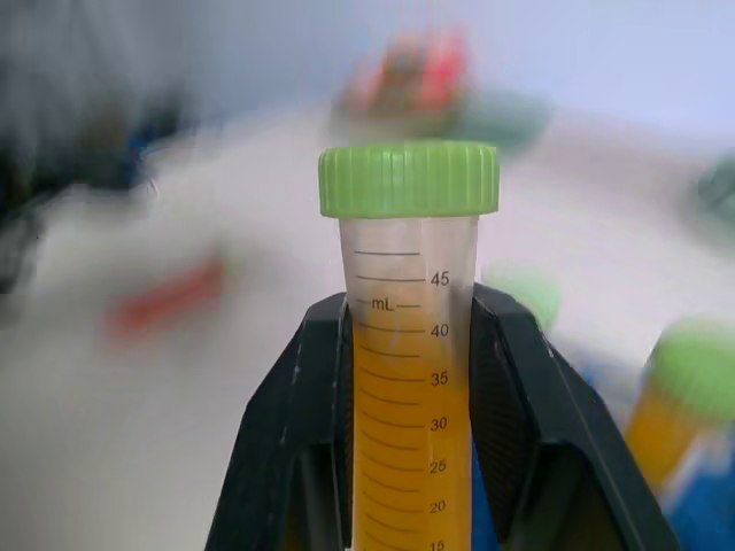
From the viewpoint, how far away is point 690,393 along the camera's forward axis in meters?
0.160

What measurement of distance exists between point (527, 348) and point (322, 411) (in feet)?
0.108

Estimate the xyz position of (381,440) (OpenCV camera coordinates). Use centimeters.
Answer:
(0.4, 3.4, 9.2)

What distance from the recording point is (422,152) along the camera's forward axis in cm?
7.5

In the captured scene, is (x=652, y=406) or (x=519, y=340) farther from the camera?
(x=652, y=406)

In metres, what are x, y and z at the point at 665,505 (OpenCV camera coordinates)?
(0.134, 0.102, 0.197)

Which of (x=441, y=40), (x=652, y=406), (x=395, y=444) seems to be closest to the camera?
(x=395, y=444)

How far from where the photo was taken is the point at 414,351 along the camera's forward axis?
85 mm

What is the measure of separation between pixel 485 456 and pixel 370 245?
0.043m

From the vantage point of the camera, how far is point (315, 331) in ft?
0.265

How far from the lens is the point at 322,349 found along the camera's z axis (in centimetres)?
7.6

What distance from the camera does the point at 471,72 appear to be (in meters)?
0.688

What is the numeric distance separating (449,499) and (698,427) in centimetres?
13.2

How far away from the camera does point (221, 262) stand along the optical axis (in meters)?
0.437

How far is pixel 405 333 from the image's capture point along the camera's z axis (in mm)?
84

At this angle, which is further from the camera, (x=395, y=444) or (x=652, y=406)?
(x=652, y=406)

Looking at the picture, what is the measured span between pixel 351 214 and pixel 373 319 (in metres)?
0.020

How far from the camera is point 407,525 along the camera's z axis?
0.095m

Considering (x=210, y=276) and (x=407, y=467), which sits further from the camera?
(x=210, y=276)

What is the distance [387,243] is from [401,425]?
36mm

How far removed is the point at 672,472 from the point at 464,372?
163 mm

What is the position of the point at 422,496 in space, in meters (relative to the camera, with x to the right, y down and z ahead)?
(0.013, 0.046, 0.093)

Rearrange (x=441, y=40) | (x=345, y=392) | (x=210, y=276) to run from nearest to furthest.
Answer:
1. (x=345, y=392)
2. (x=210, y=276)
3. (x=441, y=40)
